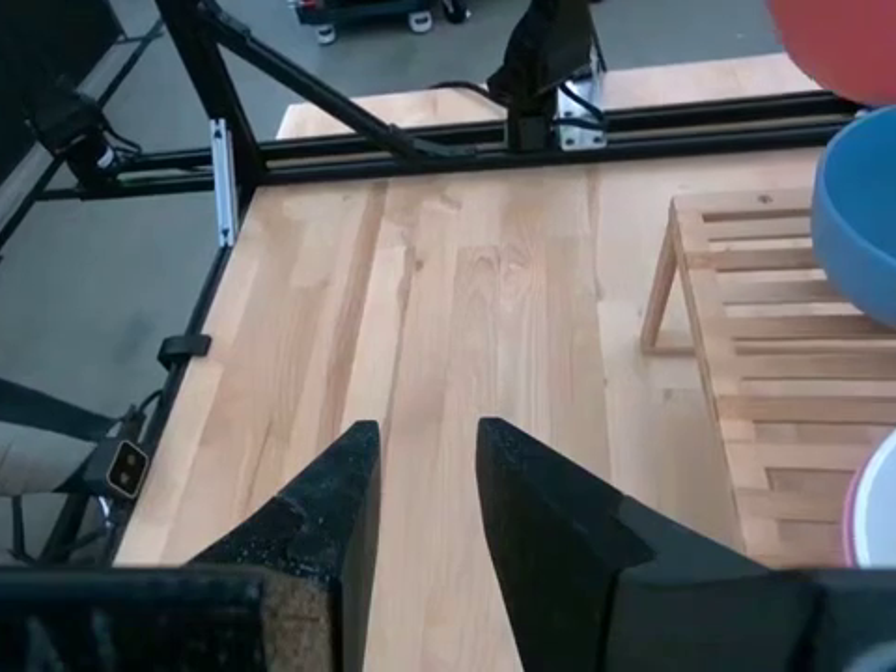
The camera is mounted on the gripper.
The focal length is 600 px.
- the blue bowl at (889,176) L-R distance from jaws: Right by 0.28 m
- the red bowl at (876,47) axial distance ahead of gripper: 0.15 m
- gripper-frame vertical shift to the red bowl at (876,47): Up by 0.08 m
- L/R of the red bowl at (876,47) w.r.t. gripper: Right
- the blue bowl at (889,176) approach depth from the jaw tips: 0.25 m
